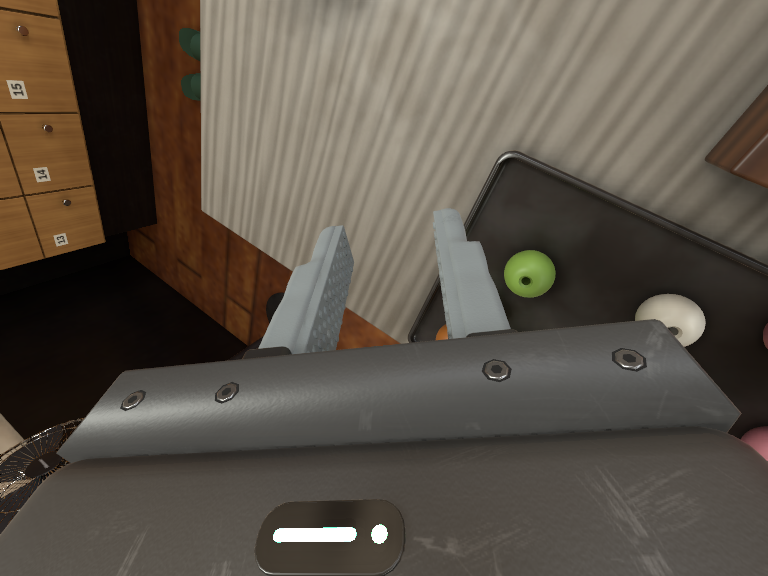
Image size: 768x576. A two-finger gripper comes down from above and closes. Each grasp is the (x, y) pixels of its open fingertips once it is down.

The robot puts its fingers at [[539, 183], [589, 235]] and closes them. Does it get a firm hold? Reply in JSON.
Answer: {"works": false, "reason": "misses"}

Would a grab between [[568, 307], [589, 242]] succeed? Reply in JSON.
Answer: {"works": false, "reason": "misses"}

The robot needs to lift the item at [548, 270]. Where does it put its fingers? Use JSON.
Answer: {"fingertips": [[495, 254], [572, 280]]}

